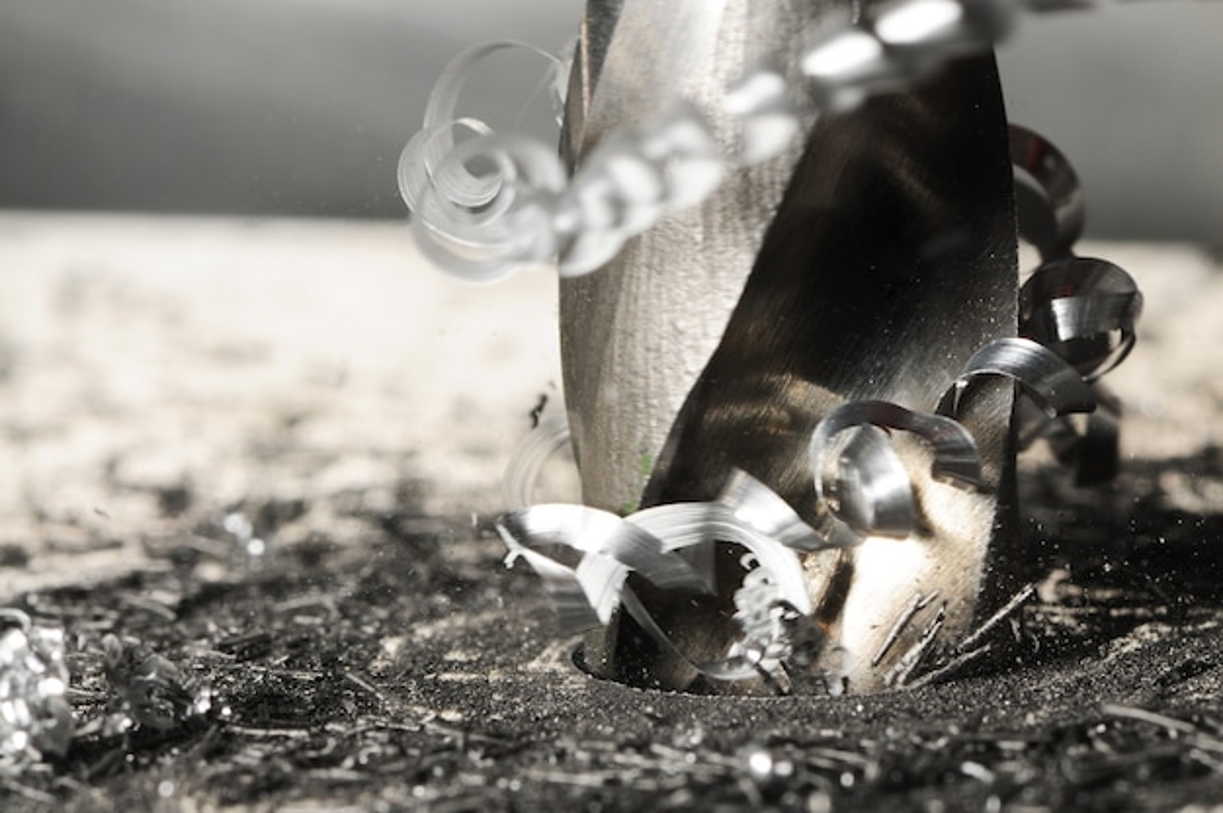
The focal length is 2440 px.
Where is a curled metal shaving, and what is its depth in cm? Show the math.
Location: (671, 569)
Edge pixels: (503, 538), (800, 577)
Size in the image = sqrt((800 - 503)^2 + (577 - 538)^2) = 300 px
Actual size: about 1.3 cm
Distance = focal length * actual size / size in the image = 2440 * 1.3 / 300 = 10.6 cm
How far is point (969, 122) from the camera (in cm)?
10.5
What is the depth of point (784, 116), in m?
0.102
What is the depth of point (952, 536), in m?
0.106
